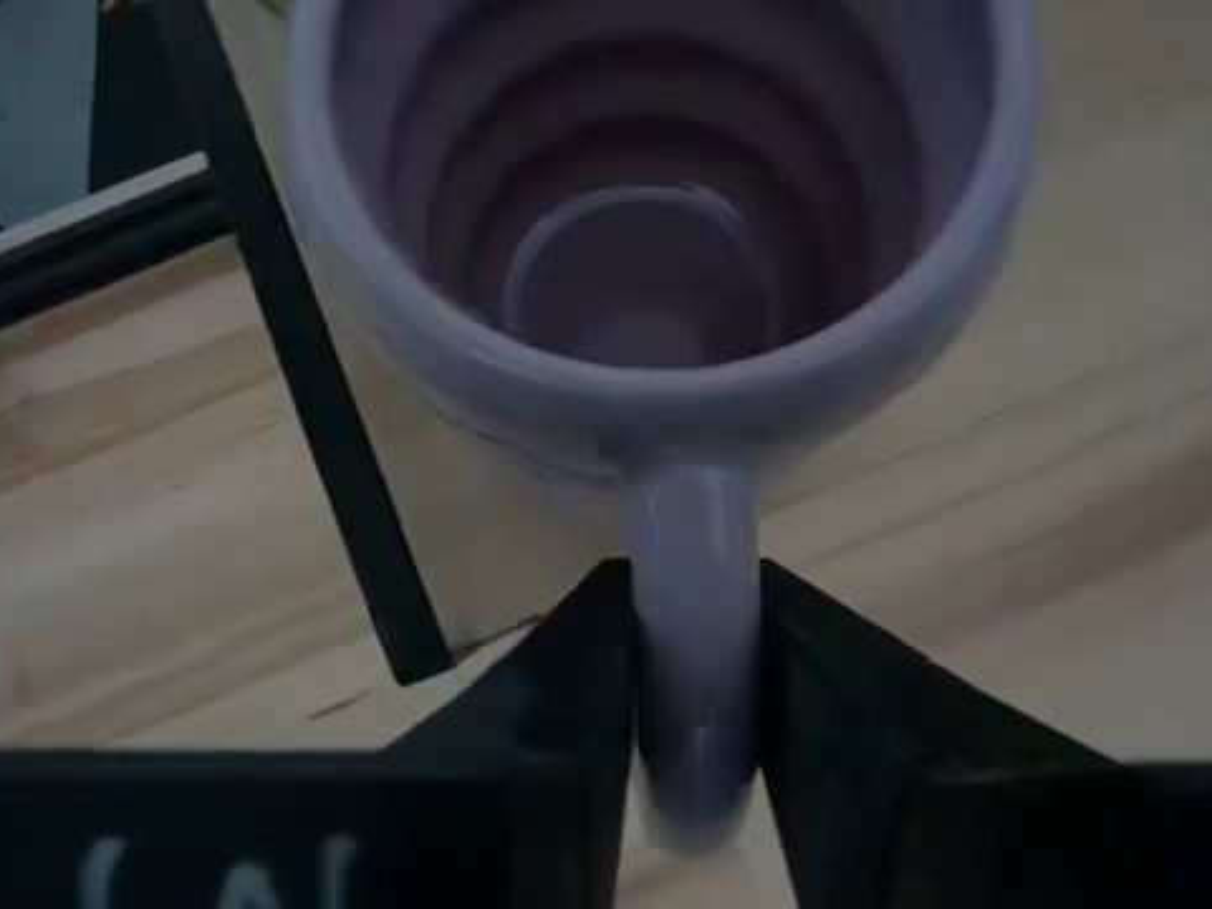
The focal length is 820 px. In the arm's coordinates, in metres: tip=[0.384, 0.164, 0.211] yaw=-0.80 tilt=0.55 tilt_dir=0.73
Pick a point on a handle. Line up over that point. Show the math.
Handle: pixel (695, 503)
Going straight down, the gripper lands at: (699, 605)
Offset right in the picture ≈ -0.002 m
Offset up in the picture ≈ 0.011 m
Picture right, in the arm's axes = (cos(yaw), sin(yaw)) = (cos(-0.80), sin(-0.80)) = (0.697, -0.717)
Picture up, in the arm's axes = (-sin(yaw), cos(yaw)) = (0.717, 0.697)
Move = offset right * picture right + offset up * picture up = -0.002 * (0.697, -0.717) + 0.011 * (0.717, 0.697) = (0.006, 0.009) m
Goal = tip + move = (0.384, 0.164) + (0.006, 0.009) = (0.390, 0.173) m
Length of the move = sqrt(0.006^2 + 0.009^2) = 0.011 m
Lined up before the move (within 0.02 m)? 0.011 < 0.02, so yes
